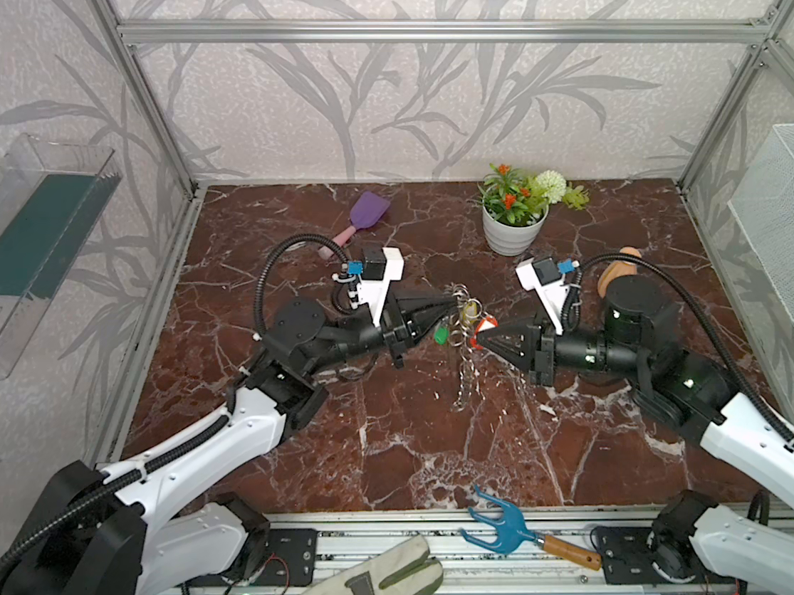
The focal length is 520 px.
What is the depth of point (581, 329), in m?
0.618
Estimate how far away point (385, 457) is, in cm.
84.4
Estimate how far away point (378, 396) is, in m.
0.910
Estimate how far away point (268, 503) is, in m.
0.798
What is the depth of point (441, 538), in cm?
77.7
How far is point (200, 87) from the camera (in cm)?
106.9
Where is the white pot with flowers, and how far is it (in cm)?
(514, 208), 99.2 cm
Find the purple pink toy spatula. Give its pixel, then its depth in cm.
(368, 208), 117.5 cm
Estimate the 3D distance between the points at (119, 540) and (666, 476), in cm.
76.8
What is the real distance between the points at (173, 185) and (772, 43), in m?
1.271
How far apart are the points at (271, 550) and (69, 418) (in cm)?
40.9
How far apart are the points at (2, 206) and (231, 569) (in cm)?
57.6
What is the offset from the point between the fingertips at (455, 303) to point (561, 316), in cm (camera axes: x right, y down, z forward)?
11.7, 0.5, -6.7
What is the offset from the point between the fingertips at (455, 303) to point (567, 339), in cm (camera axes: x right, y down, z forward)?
12.6, 3.4, -6.0
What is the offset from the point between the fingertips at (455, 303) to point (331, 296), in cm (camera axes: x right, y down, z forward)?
-15.3, -1.3, -3.3
